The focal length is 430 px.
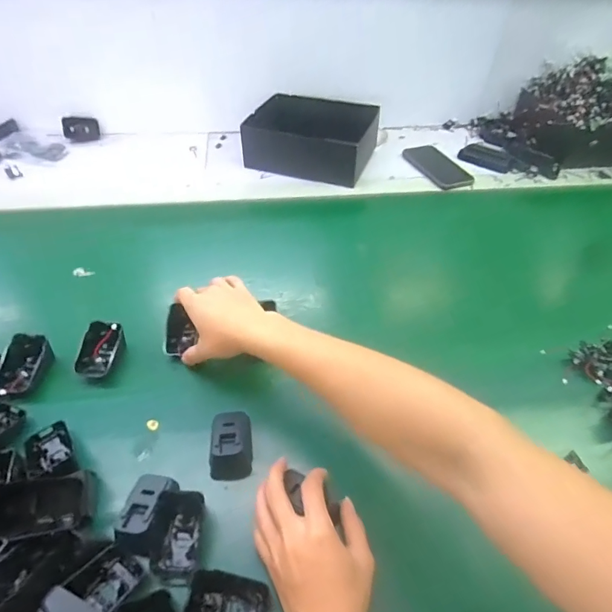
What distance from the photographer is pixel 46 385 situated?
0.511 meters

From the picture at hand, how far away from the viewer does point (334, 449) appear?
556 millimetres

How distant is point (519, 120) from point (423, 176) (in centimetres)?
29.7

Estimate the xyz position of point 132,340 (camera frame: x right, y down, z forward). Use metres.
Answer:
(-0.338, 0.068, 0.844)

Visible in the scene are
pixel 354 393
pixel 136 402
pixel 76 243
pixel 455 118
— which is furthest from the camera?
pixel 455 118

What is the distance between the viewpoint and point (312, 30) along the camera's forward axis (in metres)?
1.040

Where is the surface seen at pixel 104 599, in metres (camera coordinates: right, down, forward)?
(-0.176, 0.257, 0.379)

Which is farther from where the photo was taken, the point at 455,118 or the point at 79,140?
the point at 455,118

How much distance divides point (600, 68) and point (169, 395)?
1014 millimetres

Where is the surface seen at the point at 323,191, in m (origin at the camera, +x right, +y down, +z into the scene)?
(0.034, -0.221, 0.839)

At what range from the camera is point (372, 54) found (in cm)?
102.1

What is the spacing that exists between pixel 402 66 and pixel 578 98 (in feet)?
1.245

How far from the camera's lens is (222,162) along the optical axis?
885 mm

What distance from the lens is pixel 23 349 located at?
52.6 centimetres

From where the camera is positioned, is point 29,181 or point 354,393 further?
point 29,181

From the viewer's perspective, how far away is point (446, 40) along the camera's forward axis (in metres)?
0.936

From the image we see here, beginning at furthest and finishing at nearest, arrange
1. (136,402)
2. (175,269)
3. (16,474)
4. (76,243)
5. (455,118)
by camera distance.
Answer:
(455,118) → (175,269) → (76,243) → (136,402) → (16,474)

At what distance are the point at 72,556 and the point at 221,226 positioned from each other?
0.607 m

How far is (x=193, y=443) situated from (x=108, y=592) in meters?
0.145

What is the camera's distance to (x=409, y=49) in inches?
38.54

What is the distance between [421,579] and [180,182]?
0.747 meters

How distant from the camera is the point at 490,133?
984 mm

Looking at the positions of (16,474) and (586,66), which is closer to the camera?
(16,474)
